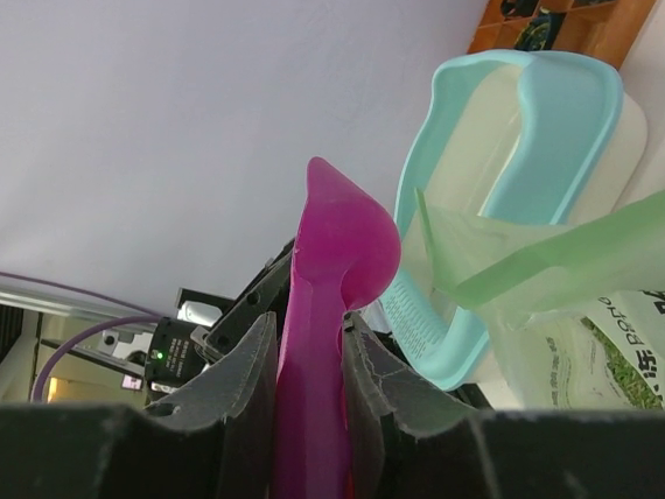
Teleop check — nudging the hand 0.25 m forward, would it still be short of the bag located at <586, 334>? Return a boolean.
false
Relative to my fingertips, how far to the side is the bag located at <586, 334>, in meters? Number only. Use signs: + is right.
+0.233
